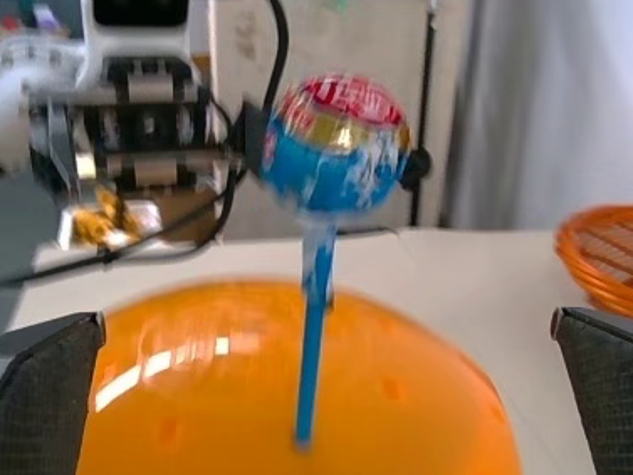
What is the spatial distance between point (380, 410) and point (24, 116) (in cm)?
26.4

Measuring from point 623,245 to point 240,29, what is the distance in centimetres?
62.9

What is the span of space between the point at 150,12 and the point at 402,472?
21.5 cm

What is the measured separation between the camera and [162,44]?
29.0 centimetres

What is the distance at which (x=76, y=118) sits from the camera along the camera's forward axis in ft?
0.890

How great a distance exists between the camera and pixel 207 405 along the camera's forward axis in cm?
14.6

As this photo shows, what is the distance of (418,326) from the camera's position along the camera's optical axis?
201 millimetres

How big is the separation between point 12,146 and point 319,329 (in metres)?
0.271

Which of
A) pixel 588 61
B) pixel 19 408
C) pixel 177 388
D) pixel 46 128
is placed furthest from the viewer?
pixel 588 61

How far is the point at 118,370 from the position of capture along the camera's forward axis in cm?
16.0

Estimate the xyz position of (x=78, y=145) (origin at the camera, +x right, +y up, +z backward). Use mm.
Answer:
(-96, 37, -268)

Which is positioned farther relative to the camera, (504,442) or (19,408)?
(504,442)

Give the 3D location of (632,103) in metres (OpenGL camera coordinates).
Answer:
(0.428, 0.181, -0.919)

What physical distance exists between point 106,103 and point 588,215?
481 mm

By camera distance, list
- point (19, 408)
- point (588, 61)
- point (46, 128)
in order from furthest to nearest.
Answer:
point (588, 61), point (46, 128), point (19, 408)

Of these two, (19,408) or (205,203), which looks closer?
(19,408)

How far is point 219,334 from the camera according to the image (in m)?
0.170

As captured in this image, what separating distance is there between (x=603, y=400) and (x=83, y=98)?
24.3cm

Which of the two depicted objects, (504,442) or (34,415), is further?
(504,442)

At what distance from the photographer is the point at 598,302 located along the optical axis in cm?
48.8

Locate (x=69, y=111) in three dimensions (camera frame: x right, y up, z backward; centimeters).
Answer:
(-10.0, 5.1, -27.1)

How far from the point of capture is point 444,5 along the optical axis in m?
1.013

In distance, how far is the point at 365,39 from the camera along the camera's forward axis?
1010 millimetres
